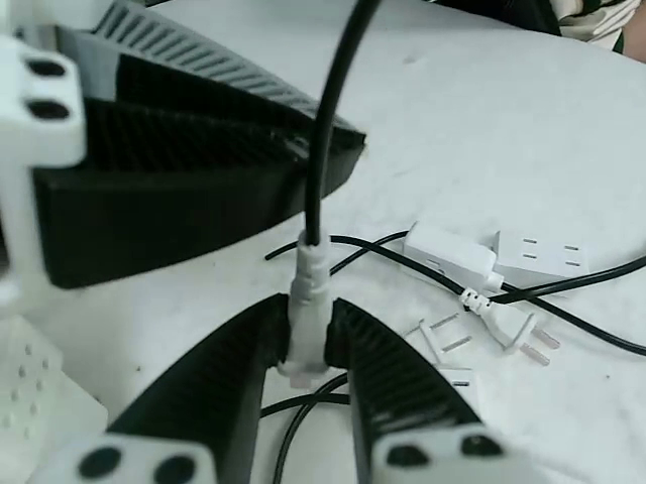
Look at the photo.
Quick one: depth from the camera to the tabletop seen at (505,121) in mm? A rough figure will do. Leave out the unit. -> 374
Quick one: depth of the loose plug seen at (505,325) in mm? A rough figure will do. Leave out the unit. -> 245
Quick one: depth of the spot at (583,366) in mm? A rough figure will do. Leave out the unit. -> 229
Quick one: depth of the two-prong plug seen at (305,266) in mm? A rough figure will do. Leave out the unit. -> 112
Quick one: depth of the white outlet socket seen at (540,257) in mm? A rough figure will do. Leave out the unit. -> 257
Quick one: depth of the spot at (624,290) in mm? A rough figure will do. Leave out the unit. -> 254
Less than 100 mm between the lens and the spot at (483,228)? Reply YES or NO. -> NO
